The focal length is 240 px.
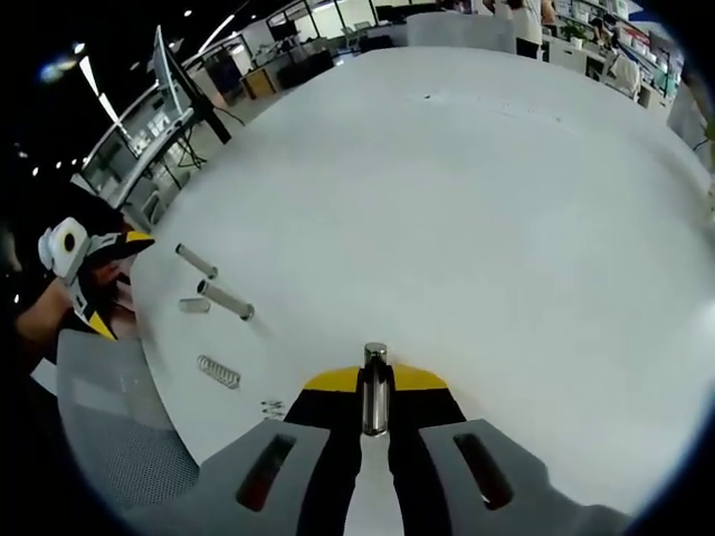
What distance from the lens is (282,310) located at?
191mm

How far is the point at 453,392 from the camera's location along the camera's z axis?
0.416 feet

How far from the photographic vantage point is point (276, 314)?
0.191 m

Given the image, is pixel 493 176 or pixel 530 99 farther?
pixel 530 99

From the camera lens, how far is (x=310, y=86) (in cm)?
58.5

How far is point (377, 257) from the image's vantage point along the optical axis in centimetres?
19.3

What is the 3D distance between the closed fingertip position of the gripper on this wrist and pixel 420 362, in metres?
0.036

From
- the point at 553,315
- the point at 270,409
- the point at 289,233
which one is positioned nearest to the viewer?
the point at 553,315

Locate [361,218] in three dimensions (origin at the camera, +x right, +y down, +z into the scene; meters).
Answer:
(-0.005, -0.044, 0.219)

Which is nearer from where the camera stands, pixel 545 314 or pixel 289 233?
pixel 545 314

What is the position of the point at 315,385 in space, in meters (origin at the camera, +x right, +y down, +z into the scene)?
(-0.020, 0.048, 0.084)

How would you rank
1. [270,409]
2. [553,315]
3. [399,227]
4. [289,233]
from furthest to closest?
[289,233], [399,227], [270,409], [553,315]

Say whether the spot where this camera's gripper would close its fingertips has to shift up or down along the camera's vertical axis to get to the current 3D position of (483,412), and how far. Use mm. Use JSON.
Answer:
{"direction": "down", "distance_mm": 31}

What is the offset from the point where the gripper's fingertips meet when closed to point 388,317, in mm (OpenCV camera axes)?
(11, -24, 39)

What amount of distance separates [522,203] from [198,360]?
0.357 m

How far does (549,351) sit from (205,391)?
0.966 feet

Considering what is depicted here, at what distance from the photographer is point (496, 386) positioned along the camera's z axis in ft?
0.391

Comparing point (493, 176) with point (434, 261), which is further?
point (493, 176)

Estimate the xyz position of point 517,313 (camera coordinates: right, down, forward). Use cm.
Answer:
(10.5, 3.4, 13.8)

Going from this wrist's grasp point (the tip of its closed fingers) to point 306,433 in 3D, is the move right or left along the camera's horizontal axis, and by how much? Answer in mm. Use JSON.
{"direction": "left", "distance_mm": 21}

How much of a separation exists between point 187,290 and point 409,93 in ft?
1.634

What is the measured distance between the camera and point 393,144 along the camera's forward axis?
10.70 inches

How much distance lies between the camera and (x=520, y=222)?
171mm

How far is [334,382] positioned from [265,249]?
0.187 m

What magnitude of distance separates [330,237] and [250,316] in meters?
0.105

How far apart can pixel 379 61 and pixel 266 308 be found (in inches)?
33.37

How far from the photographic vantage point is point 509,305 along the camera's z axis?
14.3 centimetres
